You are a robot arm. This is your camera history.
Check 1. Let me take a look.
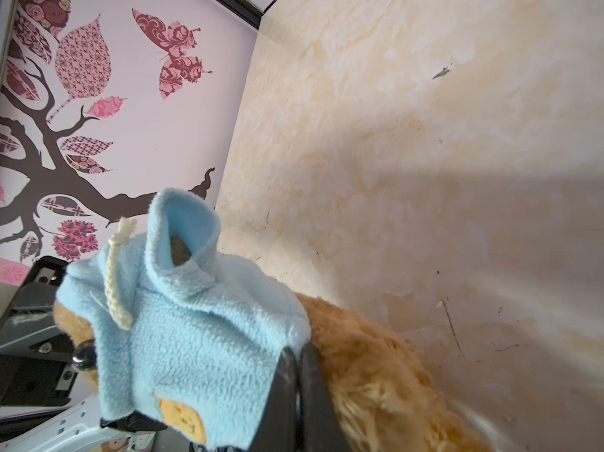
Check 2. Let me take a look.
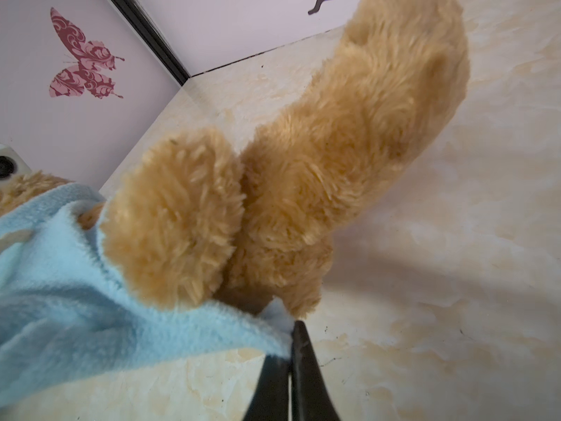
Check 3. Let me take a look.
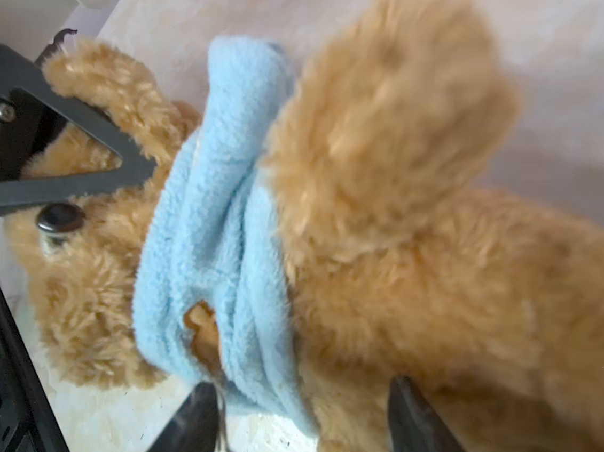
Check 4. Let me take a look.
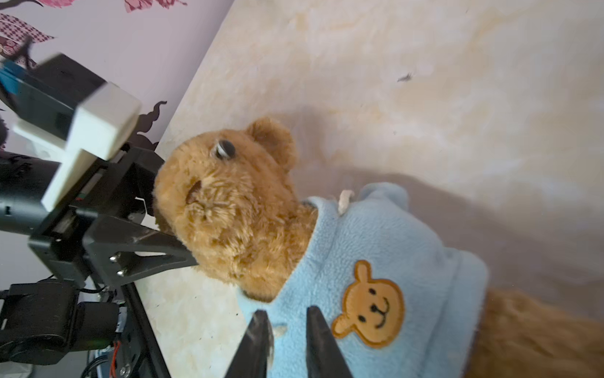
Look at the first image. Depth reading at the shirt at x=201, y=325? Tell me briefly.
Around 10.2 cm.
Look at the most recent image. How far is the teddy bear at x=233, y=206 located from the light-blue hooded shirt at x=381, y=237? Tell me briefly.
Estimated: 8.7 cm.
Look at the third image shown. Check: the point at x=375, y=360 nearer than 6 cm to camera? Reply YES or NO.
NO
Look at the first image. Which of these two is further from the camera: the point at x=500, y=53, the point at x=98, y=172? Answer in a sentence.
The point at x=98, y=172 sits farther back.
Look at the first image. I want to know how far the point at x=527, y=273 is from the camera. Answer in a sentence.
The camera is 15.4 cm from the point at x=527, y=273.
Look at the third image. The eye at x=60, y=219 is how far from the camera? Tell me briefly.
Roughly 13.1 cm.
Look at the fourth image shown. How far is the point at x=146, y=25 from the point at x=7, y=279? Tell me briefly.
Estimated: 63.2 cm.
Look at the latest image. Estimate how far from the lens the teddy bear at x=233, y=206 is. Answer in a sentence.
I'd say 15.0 cm.
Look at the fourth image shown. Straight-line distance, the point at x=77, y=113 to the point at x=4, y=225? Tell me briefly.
Estimated: 13.1 cm.
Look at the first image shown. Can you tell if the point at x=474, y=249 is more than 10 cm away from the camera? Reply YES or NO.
YES
